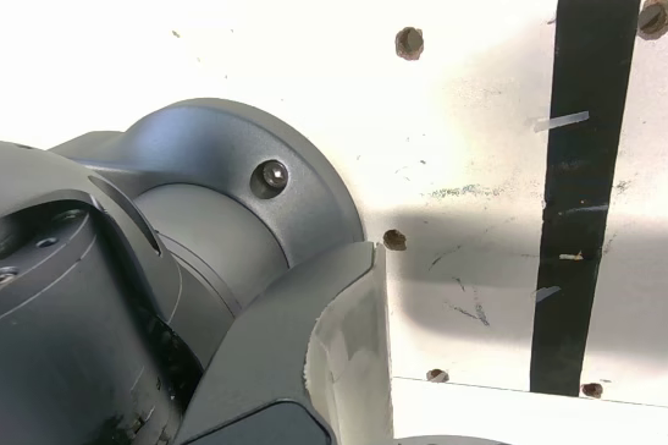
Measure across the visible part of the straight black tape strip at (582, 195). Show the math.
Actual size ≈ 2.0 cm
Opposite edges: (545, 190), (609, 199)
Size in pixels = √((609 - 545)² + (199 - 190)²) = 65 px
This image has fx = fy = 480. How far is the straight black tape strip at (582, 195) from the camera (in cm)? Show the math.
Distance = focal length × actual size / size in pixels = 480 × 2.0 / 65 = 14.8 cm
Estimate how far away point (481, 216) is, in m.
0.17
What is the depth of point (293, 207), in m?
0.17
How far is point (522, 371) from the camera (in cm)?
20.4
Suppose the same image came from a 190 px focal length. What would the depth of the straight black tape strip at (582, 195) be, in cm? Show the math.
Distance = focal length × actual size / size in pixels = 190 × 2.0 / 65 = 5.8 cm
